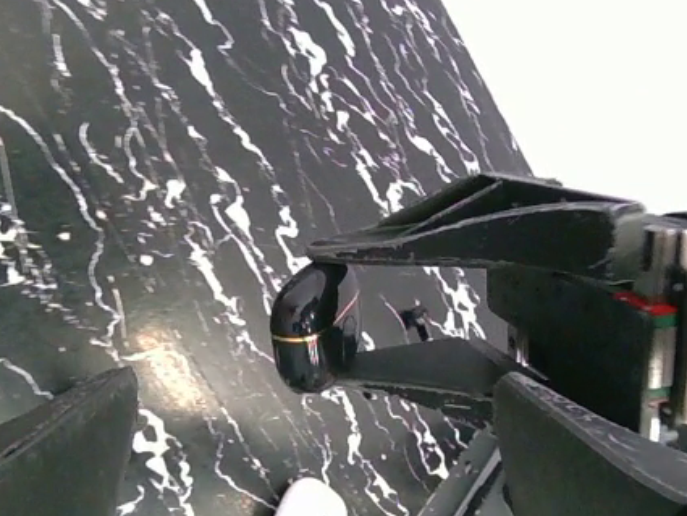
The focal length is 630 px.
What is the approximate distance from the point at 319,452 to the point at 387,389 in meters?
0.20

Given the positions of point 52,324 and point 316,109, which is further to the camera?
point 316,109

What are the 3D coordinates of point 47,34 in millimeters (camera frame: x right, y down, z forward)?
(-176, -132, 376)

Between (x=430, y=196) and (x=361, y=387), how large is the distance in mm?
81

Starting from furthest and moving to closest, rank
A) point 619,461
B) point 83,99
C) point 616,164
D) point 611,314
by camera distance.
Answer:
1. point 616,164
2. point 83,99
3. point 611,314
4. point 619,461

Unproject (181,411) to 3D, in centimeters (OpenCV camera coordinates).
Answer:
(-9.3, 8.8, 35.4)

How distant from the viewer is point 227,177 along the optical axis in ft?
1.43

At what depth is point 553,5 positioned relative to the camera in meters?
0.74

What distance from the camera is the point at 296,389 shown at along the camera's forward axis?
228 mm

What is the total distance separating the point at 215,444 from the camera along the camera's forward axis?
0.36 meters

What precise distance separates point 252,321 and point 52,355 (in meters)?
0.13

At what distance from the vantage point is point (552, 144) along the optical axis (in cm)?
80.0

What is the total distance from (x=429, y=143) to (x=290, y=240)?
22.7cm

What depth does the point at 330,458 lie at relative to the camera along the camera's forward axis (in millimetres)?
417

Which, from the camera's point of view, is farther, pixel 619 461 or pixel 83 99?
pixel 83 99

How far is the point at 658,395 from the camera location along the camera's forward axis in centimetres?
18.5

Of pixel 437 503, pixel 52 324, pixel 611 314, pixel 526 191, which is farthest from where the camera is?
pixel 437 503

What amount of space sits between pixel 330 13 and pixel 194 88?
0.19m

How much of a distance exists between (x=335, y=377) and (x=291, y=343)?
2.5cm

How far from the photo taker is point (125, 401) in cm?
13.7

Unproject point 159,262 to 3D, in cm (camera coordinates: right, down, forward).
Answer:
(-11.1, 0.3, 37.6)

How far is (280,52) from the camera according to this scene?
51.5 cm

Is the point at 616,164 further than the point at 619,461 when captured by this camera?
Yes
